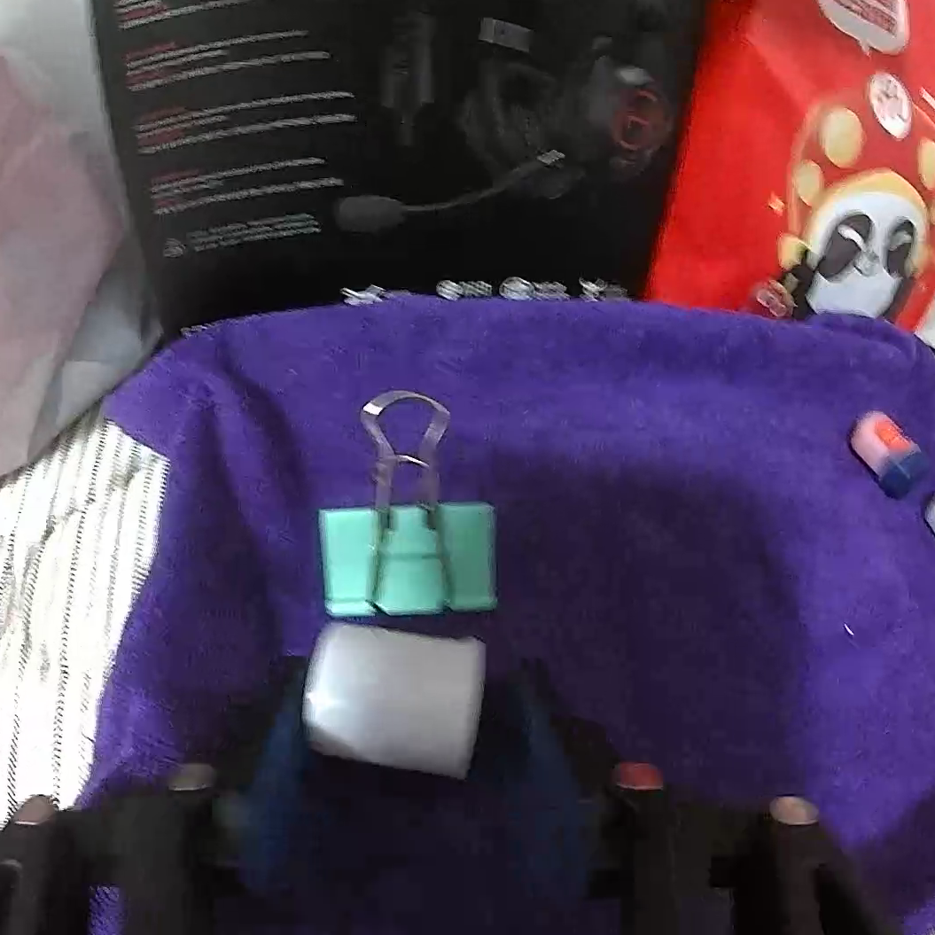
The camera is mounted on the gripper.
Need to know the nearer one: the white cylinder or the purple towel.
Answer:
The white cylinder.
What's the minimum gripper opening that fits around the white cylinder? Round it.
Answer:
3 centimetres.
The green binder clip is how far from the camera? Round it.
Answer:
13 centimetres.
